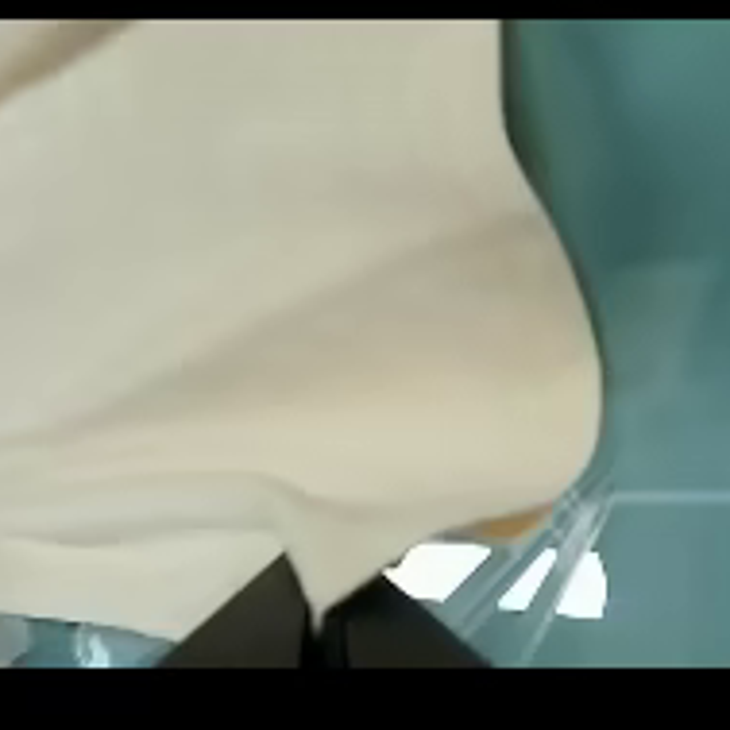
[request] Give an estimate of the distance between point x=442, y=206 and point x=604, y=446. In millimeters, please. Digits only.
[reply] 62
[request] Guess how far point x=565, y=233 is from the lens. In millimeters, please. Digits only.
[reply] 178
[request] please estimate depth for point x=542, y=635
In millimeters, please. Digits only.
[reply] 226
